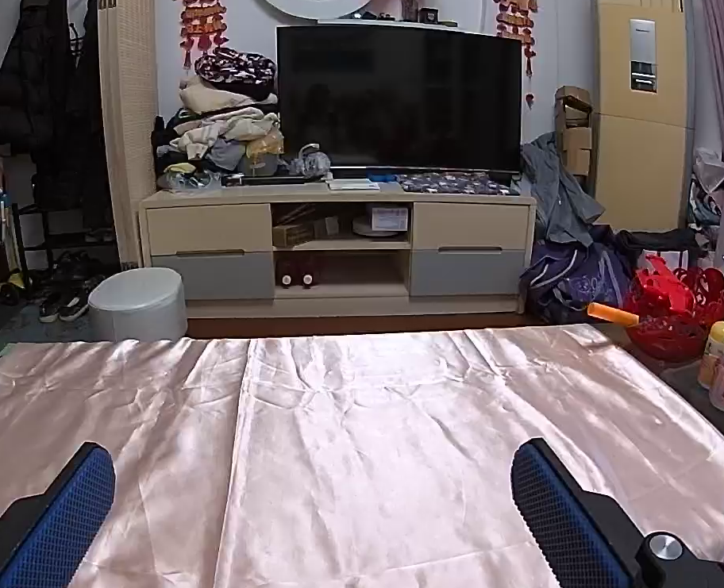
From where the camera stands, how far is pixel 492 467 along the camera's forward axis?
1.600ft

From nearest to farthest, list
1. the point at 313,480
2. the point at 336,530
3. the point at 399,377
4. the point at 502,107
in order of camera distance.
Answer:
the point at 336,530 < the point at 313,480 < the point at 399,377 < the point at 502,107

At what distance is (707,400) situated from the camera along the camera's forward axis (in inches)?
23.27

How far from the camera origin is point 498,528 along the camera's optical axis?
40.4 centimetres

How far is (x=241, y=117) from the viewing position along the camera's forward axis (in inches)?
71.52

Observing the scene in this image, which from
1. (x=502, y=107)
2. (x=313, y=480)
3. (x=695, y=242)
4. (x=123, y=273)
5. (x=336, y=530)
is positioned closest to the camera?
(x=336, y=530)

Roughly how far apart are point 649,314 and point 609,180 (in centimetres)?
146.4

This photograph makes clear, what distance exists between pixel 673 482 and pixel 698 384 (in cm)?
27.7

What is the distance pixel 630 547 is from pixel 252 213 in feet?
5.657

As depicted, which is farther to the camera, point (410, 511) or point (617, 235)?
point (617, 235)

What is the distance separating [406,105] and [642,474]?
1839 millimetres

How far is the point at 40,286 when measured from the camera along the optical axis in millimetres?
1916

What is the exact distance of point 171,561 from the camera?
0.346 m

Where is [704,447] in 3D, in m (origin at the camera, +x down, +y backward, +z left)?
(0.184, -0.475, -0.431)

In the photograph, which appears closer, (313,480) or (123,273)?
(313,480)

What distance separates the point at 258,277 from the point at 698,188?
6.554 ft

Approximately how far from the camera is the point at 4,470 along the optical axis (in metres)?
0.413

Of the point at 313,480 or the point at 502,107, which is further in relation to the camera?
the point at 502,107

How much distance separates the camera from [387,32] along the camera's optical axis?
74.43 inches

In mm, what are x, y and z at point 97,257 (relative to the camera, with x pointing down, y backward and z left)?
(-173, -1974, 1189)

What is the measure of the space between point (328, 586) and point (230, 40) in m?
2.175

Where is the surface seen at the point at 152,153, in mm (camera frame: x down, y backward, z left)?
(-584, -1812, 848)

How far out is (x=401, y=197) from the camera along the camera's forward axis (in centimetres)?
174.6
